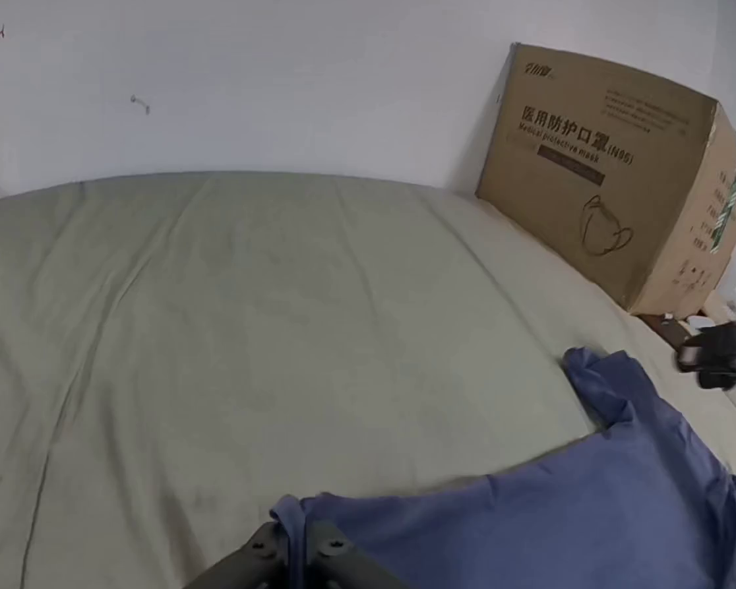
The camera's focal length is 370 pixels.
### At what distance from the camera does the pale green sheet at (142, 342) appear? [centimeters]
28.6 centimeters

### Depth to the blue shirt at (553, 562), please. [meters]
0.195 meters

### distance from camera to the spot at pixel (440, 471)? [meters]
0.251 meters

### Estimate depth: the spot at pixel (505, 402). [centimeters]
33.5 centimeters

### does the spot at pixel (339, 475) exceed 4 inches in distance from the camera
yes

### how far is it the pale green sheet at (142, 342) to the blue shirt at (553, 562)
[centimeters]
37.3 centimeters

